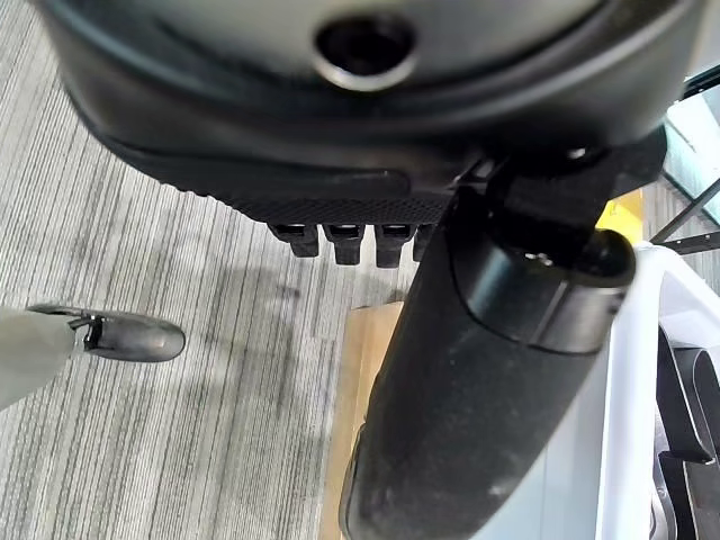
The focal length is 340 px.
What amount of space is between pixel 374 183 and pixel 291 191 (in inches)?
0.66

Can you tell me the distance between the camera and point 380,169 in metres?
0.06

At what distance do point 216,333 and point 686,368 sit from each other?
0.63 metres

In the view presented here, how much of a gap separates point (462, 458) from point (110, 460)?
0.59 metres

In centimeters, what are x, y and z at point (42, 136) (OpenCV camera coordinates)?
(-46.7, -20.7, 47.1)

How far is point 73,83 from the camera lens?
0.05m

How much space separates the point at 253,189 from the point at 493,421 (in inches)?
2.61

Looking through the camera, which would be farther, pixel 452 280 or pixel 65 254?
pixel 65 254

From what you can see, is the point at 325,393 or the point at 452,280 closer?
the point at 452,280

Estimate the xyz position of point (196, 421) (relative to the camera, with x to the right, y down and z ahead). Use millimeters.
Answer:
(-271, 204, 516)

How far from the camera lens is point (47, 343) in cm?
34.4

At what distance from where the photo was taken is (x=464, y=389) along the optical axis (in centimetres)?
6.7

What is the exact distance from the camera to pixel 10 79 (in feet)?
1.50

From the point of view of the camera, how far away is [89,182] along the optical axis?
1.602ft

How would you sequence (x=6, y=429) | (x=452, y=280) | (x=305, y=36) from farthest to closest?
(x=6, y=429) → (x=452, y=280) → (x=305, y=36)

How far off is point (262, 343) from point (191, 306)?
0.401 ft

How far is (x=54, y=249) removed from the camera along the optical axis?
1.516 feet

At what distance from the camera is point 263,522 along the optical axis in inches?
21.40

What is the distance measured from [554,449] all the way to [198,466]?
489 mm

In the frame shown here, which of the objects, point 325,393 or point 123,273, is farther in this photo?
point 325,393

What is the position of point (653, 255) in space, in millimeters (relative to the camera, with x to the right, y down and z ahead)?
(222, -24, 276)

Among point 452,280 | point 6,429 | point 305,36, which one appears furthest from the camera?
point 6,429

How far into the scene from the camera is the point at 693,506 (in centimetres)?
33.0
